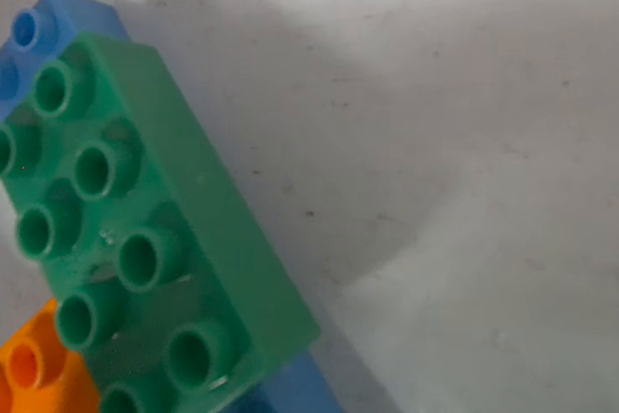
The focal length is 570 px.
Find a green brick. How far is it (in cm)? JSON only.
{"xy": [185, 319], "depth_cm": 9.0}
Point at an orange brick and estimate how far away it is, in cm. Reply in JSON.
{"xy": [32, 387], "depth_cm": 9.8}
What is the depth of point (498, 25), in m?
0.108
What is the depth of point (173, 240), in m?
0.090
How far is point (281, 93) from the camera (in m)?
0.127
